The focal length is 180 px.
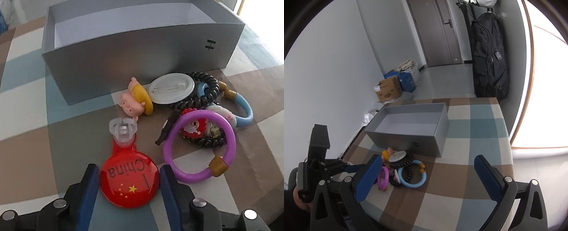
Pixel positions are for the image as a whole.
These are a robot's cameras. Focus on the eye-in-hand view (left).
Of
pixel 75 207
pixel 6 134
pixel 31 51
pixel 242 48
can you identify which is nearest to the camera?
pixel 75 207

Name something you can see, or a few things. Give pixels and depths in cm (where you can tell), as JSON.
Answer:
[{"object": "black bead bracelet", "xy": [209, 86]}, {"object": "red round badge", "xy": [129, 182], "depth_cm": 10.3}, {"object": "checked tabletop", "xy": [26, 149], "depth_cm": 12.8}, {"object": "red charm", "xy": [193, 129], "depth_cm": 12.7}, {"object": "light blue ring", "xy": [247, 109]}, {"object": "white round disc", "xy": [170, 89], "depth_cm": 14.5}]

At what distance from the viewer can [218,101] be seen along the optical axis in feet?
0.534

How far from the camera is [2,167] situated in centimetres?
11.6

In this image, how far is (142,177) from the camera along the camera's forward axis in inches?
4.17

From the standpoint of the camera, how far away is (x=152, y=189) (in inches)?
4.10

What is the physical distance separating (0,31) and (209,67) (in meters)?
1.356

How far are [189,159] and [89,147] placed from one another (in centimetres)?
8.0

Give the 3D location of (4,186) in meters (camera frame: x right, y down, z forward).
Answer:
(-0.117, 0.059, 0.108)

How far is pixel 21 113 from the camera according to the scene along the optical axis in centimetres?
14.6

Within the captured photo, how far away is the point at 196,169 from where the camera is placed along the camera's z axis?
12.8 cm

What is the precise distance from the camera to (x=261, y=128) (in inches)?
5.89

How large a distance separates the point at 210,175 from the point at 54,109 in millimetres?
142

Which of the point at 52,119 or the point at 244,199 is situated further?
the point at 52,119

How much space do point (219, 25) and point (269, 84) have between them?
0.116 meters

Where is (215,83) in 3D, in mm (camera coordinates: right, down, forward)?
(65, -29, 143)

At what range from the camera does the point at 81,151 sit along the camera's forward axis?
13.1 cm

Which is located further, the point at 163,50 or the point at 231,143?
the point at 163,50
